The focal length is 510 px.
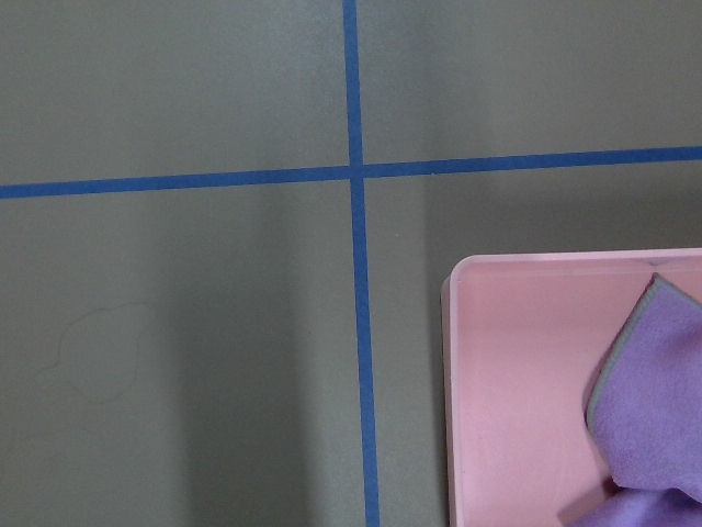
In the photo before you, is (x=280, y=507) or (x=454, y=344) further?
(x=280, y=507)

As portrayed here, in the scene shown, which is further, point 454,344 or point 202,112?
point 202,112

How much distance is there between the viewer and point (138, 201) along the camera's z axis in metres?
0.38

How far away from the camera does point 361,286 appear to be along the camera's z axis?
374 mm

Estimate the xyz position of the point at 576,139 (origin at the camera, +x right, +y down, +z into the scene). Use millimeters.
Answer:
(164, -89, 372)

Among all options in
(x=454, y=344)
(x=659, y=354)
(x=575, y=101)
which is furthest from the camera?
(x=575, y=101)

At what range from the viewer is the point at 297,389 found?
0.37 meters

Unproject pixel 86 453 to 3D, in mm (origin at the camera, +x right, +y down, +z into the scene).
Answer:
(-198, 143, 377)

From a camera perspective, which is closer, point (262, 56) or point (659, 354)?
point (659, 354)

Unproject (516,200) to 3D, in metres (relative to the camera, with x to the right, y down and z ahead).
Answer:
(0.120, -0.045, 0.372)

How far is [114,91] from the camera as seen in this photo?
386mm

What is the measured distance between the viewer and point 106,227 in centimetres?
38.3

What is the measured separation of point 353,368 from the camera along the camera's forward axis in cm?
37.2

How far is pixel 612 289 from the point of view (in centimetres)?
36.3

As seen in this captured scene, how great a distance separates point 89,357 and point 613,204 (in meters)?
0.40

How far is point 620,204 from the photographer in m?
0.37

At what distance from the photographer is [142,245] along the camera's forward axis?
0.38m

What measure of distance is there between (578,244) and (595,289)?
3.4 centimetres

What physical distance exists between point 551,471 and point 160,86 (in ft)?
1.32

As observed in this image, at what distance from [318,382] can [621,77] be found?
1.036ft

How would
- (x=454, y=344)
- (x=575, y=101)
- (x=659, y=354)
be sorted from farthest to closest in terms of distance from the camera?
(x=575, y=101)
(x=659, y=354)
(x=454, y=344)

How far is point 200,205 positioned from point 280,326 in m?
0.11

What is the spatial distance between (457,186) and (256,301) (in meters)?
0.17
